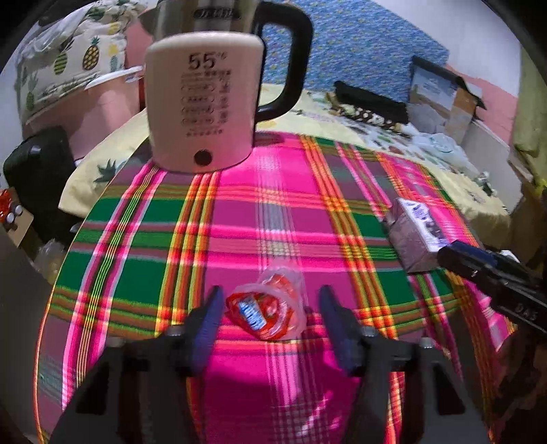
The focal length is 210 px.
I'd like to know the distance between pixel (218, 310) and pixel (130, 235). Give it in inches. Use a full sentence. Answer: The real-world distance between pixel (218, 310) and pixel (130, 235) is approximately 4.4 inches.
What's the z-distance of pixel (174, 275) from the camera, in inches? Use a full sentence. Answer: From the lens, pixel (174, 275) is about 5.4 inches away.
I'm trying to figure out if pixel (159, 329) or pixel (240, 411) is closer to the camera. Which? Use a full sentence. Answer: Of pixel (159, 329) and pixel (240, 411), the lower depth value goes to pixel (240, 411).
